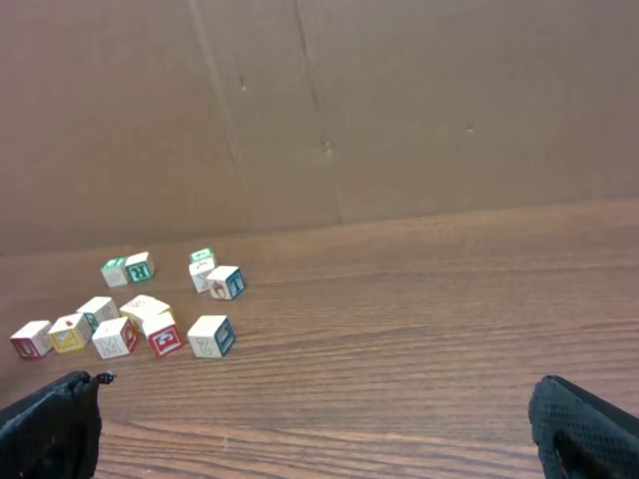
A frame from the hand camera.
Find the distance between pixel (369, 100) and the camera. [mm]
That's 571 mm.

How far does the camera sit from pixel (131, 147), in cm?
Roughly 70.3 cm from the viewpoint.

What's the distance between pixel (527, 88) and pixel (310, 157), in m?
Around 0.295 m, point to point.

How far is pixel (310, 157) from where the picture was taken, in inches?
Approximately 24.7 in.

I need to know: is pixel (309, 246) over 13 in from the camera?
Yes.

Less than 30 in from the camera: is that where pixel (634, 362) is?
Yes.

